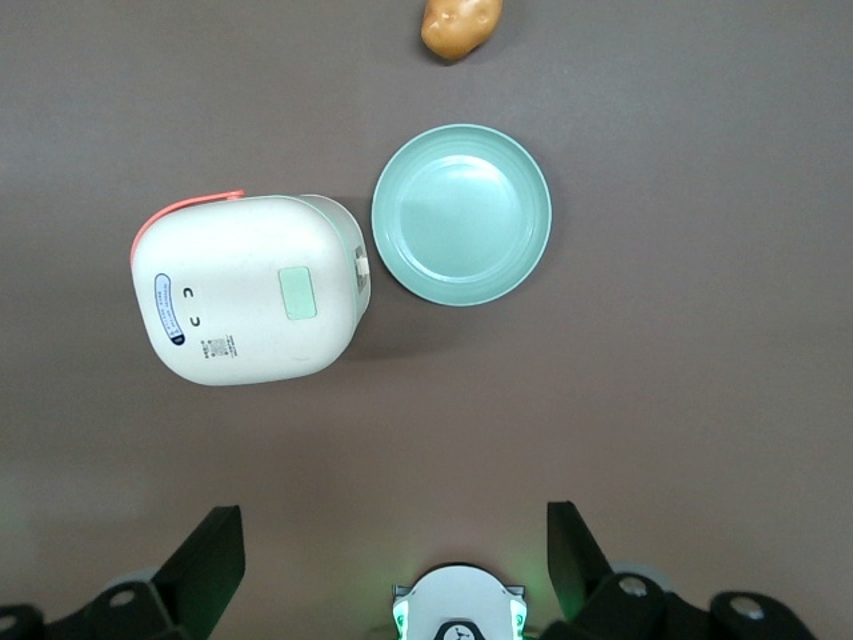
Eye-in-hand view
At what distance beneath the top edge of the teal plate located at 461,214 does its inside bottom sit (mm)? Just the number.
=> 16
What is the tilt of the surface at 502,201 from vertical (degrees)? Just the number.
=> 87
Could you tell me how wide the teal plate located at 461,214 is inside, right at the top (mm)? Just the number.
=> 187
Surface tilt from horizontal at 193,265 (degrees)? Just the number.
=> 2
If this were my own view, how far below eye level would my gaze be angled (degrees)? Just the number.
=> 75
